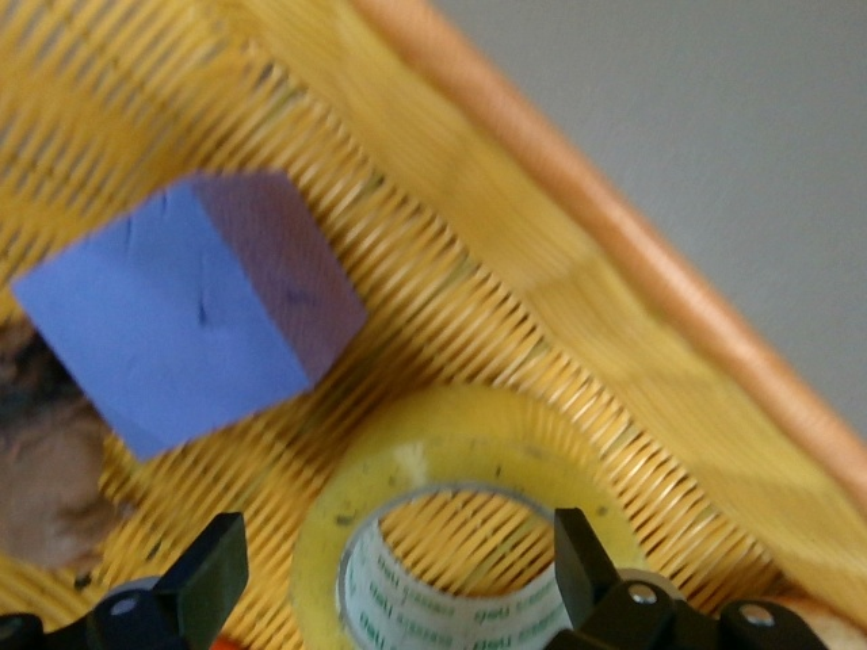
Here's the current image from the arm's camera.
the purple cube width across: 5.8 cm.
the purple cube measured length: 8.1 cm.
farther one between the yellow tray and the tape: The tape.
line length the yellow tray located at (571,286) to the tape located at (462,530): 11.2 cm.
